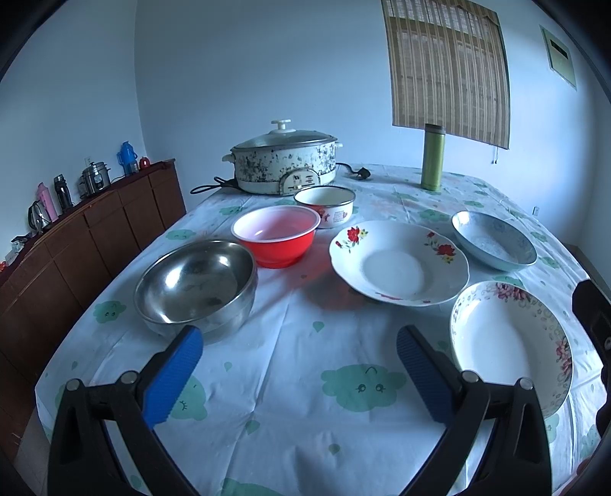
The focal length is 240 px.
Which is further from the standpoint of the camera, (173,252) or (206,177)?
(206,177)

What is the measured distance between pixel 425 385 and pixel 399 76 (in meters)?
2.09

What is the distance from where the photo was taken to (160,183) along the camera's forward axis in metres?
1.97

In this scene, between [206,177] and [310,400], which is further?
[206,177]

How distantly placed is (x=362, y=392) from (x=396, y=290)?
129 millimetres

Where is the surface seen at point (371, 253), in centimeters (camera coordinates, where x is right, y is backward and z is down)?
(9.9, -30.8, -1.1)

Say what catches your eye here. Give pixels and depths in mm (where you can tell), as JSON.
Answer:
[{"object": "steel bowl", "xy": [197, 284], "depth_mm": 240}, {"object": "red bowl", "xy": [276, 235]}, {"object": "electric cooker", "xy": [285, 162], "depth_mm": 481}, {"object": "green flask", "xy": [434, 158], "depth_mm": 501}, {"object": "tablecloth", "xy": [306, 382], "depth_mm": 171}, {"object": "small enamel bowl", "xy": [325, 205]}]

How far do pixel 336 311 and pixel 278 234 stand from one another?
16.5 cm

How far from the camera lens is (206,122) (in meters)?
1.81

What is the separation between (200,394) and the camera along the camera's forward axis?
0.16m

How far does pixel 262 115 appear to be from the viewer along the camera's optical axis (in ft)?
5.61

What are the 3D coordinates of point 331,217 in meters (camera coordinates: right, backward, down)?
(0.051, -0.360, -0.068)

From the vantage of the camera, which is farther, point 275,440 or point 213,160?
point 213,160

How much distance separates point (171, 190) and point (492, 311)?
8.633ft

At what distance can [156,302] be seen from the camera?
0.20m

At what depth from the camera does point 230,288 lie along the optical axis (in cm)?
23.8

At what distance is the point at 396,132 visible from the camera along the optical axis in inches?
62.02

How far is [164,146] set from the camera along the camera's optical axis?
6.616 feet
